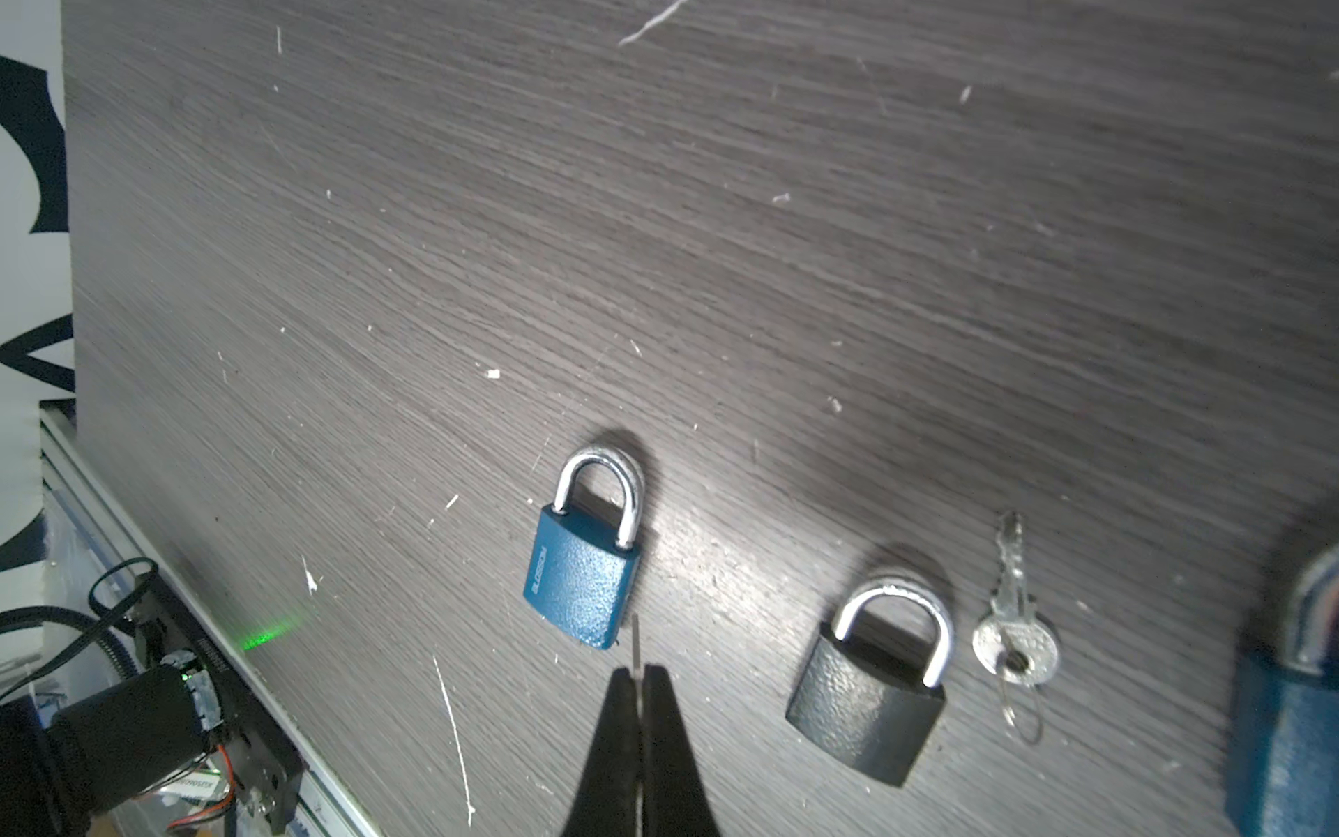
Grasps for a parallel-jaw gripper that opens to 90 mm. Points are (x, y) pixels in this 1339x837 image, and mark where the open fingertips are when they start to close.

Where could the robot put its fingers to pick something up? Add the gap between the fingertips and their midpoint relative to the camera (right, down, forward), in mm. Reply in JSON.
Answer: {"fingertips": [[780, 608], [989, 720]], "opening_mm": 54, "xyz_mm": [65, 60, 127]}

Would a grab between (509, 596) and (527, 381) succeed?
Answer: No

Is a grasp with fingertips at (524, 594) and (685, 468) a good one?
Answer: No

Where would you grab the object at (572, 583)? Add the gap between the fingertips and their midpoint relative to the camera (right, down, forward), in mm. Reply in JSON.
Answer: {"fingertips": [[529, 499], [674, 573]], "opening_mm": 60, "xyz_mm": [-15, 36, 163]}

